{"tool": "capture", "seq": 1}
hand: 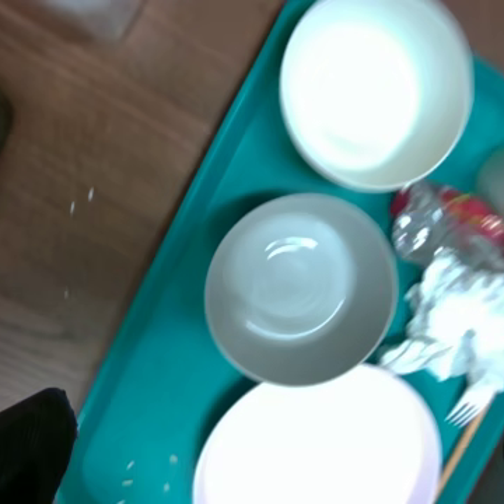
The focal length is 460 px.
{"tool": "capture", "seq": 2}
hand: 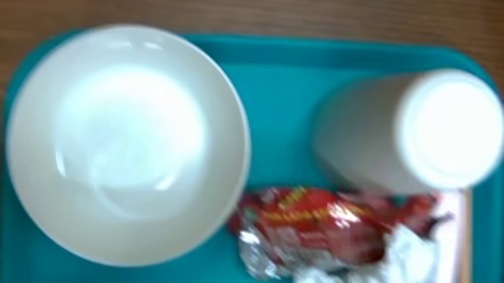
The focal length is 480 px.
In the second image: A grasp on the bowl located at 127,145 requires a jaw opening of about 119mm.
